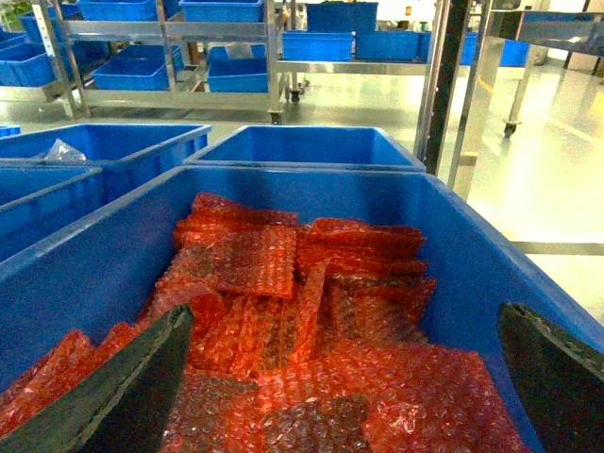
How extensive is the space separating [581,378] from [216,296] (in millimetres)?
287

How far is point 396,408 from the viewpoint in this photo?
236 mm

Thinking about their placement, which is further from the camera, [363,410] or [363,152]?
[363,152]

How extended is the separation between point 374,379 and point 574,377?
19.3 cm

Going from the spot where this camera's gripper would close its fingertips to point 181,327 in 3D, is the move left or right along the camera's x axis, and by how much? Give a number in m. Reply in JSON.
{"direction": "left", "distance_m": 0.040}

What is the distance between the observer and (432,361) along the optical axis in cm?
27.2

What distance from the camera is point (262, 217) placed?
1.622 feet

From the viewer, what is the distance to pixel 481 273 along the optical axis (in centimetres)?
30.2

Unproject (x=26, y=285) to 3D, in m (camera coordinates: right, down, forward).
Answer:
(-0.185, 0.032, 0.247)

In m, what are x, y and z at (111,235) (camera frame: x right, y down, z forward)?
(-0.179, 0.000, 0.343)

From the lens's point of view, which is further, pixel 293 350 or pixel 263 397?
pixel 293 350

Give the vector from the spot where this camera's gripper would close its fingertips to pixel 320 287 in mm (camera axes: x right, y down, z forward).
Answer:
(2, 27, 265)

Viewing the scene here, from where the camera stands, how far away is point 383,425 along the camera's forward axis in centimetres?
22.7

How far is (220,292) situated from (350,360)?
0.162m

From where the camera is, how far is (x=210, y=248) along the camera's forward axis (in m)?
0.440

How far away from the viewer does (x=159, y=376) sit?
8.2 centimetres

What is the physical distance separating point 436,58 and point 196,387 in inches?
28.03

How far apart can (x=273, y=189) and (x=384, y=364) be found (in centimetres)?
32.7

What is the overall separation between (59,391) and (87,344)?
0.046 metres

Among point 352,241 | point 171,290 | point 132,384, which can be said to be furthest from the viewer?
point 352,241

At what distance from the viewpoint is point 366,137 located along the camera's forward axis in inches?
37.33

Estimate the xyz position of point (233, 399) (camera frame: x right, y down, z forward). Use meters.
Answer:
(-0.049, 0.106, 0.245)

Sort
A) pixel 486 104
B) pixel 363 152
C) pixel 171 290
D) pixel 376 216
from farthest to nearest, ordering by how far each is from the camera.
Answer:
pixel 363 152
pixel 486 104
pixel 376 216
pixel 171 290

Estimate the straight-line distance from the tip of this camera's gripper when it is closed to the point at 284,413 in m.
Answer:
0.165

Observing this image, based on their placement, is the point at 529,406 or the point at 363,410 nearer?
the point at 529,406

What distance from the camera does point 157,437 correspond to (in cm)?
8.4

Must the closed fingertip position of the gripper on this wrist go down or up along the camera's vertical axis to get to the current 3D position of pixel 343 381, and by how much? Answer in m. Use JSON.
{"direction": "down", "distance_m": 0.076}
